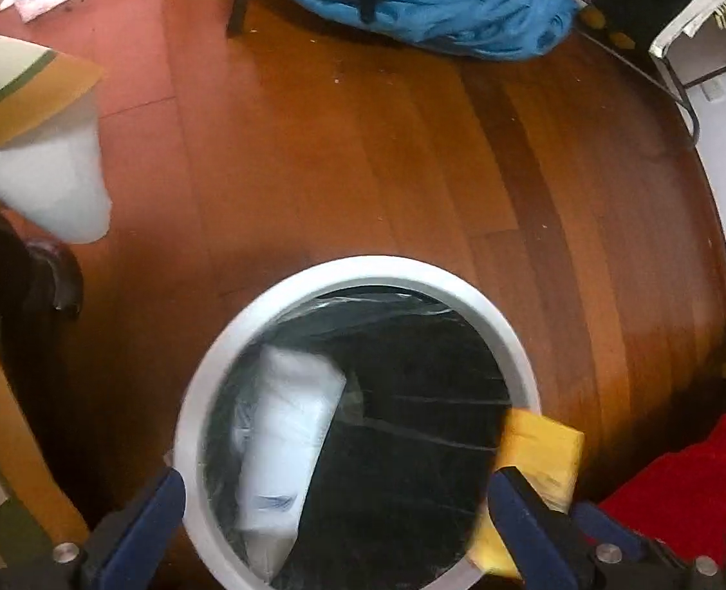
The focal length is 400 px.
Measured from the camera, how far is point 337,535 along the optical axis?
291mm

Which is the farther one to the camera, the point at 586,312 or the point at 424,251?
the point at 586,312

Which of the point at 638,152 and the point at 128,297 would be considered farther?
the point at 638,152

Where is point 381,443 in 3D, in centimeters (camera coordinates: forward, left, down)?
(41.3, -2.2, 16.2)

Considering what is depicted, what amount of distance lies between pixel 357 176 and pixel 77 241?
37.2 cm

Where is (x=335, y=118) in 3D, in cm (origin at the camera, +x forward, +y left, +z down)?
(54.0, 3.7, -26.1)

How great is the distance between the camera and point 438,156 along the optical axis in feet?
1.944

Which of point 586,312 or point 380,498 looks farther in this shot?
point 586,312

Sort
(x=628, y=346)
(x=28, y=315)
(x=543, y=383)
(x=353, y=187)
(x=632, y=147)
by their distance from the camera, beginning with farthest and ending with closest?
(x=632, y=147)
(x=628, y=346)
(x=543, y=383)
(x=353, y=187)
(x=28, y=315)

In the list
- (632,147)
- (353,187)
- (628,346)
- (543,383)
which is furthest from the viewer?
(632,147)

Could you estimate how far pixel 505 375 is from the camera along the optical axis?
265mm

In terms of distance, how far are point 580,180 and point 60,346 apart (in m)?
0.942

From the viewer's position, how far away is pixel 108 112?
0.428m

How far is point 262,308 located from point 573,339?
0.625m

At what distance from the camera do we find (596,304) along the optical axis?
68.3 centimetres

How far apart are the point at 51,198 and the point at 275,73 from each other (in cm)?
37.5

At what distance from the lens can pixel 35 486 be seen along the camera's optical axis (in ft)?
0.488

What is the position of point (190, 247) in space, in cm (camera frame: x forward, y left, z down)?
(44.5, 20.5, -6.3)

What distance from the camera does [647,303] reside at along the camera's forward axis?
30.17 inches

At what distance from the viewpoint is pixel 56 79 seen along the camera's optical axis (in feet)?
0.563

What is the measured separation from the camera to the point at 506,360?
0.853ft

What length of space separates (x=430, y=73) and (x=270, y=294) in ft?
1.983

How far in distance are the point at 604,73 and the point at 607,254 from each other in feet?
2.134
